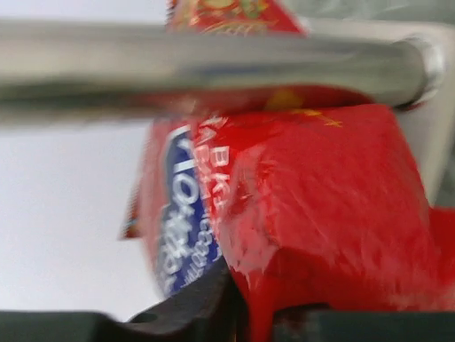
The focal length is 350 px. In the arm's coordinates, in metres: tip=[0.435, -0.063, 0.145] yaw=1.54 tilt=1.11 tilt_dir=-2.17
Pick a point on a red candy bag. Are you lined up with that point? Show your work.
Red candy bag: pixel (329, 205)
Going straight down, the gripper lands at: (446, 202)
Offset right in the image ~ 0.052 m (measured in the arm's xy plane; from this camera angle, the point appears left of the landing spot)
Offset up in the image ~ 0.040 m
Image right, in the arm's axes = (cos(yaw), sin(yaw)) = (cos(1.54), sin(1.54)) = (0.031, 1.000)
Image up, in the arm's axes = (-sin(yaw), cos(yaw)) = (-1.000, 0.031)
Move = offset right * image right + offset up * image up = 0.052 * (0.031, 1.000) + 0.040 * (-1.000, 0.031) = (-0.038, 0.053) m
New position = tip + move = (0.435, -0.063) + (-0.038, 0.053) = (0.397, -0.010) m
Distance to move = sqrt((-0.038)**2 + 0.053**2) = 0.065 m
Lined up (within 0.02 m)? 0.065 >= 0.02, so no
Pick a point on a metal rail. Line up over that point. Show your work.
Metal rail: pixel (196, 62)
Going straight down, the gripper lands at: (446, 202)
Offset right in the image ~ 0.020 m (measured in the arm's xy plane; from this camera angle, the point appears left of the landing spot)
Offset up in the image ~ 0.075 m
Image right, in the arm's axes = (cos(yaw), sin(yaw)) = (cos(1.54), sin(1.54)) = (0.031, 1.000)
Image up, in the arm's axes = (-sin(yaw), cos(yaw)) = (-1.000, 0.031)
Move = offset right * image right + offset up * image up = 0.020 * (0.031, 1.000) + 0.075 * (-1.000, 0.031) = (-0.074, 0.022) m
New position = tip + move = (0.435, -0.063) + (-0.074, 0.022) = (0.361, -0.041) m
Distance to move = sqrt((-0.074)**2 + 0.022**2) = 0.077 m
Lined up already (within 0.02 m)? 0.077 >= 0.02, so no
